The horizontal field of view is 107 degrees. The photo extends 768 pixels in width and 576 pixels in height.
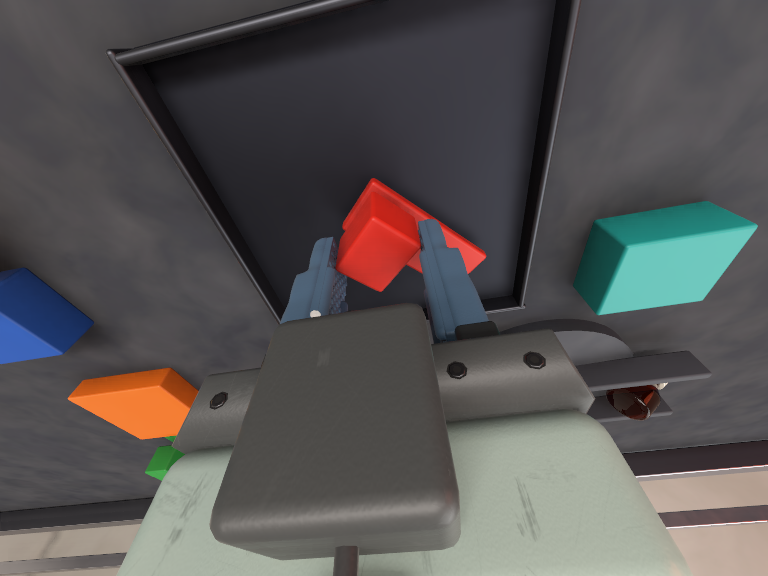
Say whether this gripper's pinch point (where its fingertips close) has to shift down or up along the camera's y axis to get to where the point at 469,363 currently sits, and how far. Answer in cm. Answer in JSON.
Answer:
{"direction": "down", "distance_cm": 3.9}

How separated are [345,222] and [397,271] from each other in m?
0.05

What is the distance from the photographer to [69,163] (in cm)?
15.8

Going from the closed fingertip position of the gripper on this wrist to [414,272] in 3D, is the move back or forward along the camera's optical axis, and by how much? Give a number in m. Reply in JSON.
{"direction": "forward", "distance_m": 0.053}

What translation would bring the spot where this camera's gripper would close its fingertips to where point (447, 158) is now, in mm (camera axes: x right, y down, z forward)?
(38, -52, 2)

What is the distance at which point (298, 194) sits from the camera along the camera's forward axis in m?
0.17

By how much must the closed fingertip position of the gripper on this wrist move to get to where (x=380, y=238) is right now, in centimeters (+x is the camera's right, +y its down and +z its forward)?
(0.1, -0.2, -2.9)

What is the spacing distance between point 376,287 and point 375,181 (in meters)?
0.06

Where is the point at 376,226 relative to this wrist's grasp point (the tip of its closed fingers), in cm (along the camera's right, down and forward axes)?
(-0.1, -0.6, -3.3)

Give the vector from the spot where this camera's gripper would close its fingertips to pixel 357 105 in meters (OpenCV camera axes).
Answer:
(-0.011, -0.070, -0.016)

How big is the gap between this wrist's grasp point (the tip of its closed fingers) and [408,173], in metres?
0.05

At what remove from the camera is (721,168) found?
0.560 feet

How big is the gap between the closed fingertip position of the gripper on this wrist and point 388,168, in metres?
0.05

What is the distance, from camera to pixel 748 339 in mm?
282

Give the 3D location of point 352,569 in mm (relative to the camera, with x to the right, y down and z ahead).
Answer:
(-4, 36, 36)

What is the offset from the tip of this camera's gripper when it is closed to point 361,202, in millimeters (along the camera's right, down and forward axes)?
(-10, -27, 2)

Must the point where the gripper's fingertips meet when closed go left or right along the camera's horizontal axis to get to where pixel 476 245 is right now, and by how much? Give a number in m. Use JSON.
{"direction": "right", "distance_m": 0.066}

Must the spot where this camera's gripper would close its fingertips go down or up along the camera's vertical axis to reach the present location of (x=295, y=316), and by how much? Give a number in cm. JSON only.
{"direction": "down", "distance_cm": 3.1}

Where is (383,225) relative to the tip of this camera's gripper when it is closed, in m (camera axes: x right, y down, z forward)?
(0.002, -0.007, -0.033)

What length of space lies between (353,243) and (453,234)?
7.4 cm
